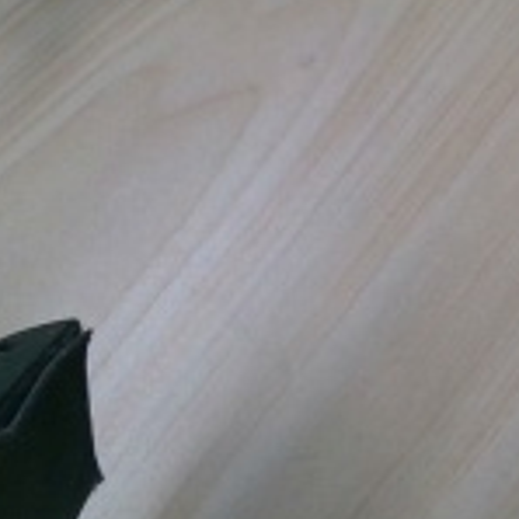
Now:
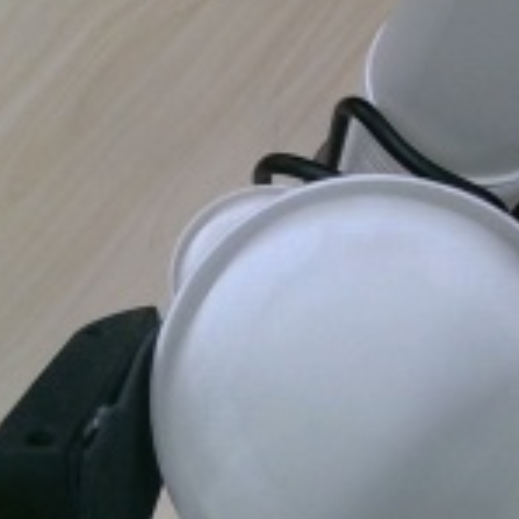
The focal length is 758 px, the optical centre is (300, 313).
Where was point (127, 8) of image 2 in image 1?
out of view
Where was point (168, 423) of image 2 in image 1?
moved
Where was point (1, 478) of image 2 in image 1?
on the gripper
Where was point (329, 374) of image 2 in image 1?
out of view
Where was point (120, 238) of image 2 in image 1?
out of view
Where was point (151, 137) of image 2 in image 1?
out of view
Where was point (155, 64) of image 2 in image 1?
out of view
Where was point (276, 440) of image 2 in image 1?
out of view
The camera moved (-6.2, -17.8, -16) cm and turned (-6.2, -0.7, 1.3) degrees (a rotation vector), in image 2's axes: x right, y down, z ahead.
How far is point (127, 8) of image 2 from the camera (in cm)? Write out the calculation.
Match in image 1: out of view, so can't triangulate
Depth by eye ≈ 38.8 cm
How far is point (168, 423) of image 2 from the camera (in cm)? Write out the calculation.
Match in image 1: it moved, so can't triangulate
Depth by eye ≈ 8.8 cm
